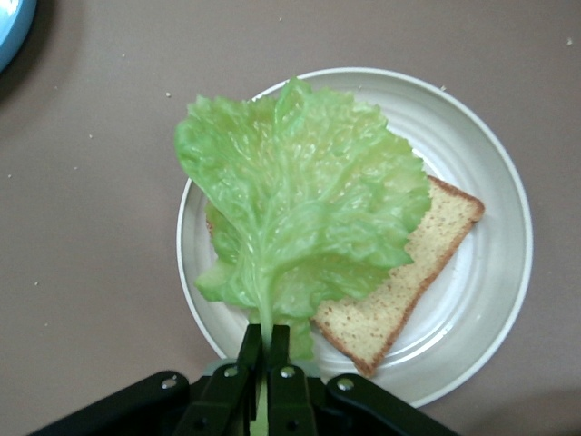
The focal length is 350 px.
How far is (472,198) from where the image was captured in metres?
0.20

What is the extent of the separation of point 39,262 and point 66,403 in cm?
10.0

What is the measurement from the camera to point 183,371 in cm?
22.7

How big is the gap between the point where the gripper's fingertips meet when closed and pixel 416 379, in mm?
86

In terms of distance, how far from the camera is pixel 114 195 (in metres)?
0.26

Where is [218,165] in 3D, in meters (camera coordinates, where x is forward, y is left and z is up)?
(0.142, 0.030, 0.022)

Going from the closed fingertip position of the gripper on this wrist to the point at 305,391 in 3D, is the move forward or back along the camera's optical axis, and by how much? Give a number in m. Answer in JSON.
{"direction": "back", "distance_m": 0.055}

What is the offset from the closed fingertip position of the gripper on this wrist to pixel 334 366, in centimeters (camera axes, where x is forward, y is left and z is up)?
(3.5, -3.5, -2.4)

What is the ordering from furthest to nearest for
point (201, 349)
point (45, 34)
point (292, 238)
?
point (45, 34)
point (201, 349)
point (292, 238)

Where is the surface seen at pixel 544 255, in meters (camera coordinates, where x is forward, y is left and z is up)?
(0.209, -0.151, -0.022)

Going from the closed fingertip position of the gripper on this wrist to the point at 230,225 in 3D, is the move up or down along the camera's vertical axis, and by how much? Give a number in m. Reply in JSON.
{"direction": "up", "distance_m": 0.057}

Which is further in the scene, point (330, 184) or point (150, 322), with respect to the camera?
point (150, 322)

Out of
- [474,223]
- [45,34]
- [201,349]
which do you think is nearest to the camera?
[474,223]

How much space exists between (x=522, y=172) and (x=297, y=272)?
169 millimetres

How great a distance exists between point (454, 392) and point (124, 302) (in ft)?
0.71

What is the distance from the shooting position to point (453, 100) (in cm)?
20.4

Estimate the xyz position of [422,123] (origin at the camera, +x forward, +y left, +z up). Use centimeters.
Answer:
(21.5, -8.0, 5.9)

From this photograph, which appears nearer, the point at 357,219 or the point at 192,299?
the point at 357,219

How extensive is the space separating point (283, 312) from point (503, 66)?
21.8 centimetres

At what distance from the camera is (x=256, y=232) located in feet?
0.44

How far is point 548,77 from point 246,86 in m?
0.20

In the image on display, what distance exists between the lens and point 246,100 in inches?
9.93

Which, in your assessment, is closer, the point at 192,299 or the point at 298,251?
the point at 298,251

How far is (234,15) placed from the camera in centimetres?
26.7

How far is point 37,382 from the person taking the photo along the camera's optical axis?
9.44 inches

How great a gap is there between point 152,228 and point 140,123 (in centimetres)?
8.1

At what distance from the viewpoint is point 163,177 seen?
0.25 metres
